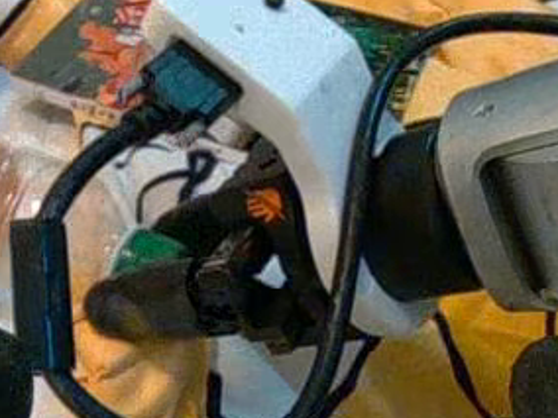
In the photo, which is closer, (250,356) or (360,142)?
(360,142)

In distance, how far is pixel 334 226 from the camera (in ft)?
0.670

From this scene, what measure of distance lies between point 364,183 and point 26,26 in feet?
1.159

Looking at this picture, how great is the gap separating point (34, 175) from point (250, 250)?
14.6 centimetres

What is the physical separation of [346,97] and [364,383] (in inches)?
6.23

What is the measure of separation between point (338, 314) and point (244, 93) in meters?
0.058

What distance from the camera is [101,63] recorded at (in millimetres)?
446

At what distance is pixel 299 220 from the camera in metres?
0.215

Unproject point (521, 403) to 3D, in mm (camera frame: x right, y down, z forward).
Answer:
(31, 25, 104)

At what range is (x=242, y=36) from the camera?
0.202 metres

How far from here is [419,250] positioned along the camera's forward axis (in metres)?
0.206

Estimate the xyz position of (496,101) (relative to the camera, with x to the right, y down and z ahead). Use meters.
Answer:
(0.050, -0.025, 0.196)

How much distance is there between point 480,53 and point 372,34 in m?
0.061

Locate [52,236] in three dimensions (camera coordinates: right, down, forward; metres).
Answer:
(-0.049, 0.006, 0.171)

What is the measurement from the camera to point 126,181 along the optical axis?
1.211 ft

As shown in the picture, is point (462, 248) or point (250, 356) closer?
point (462, 248)

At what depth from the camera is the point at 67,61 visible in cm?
44.4

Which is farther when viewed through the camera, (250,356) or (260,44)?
(250,356)

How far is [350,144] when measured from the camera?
0.210 m

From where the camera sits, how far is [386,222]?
209mm

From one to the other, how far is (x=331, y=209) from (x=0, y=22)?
36.2 cm
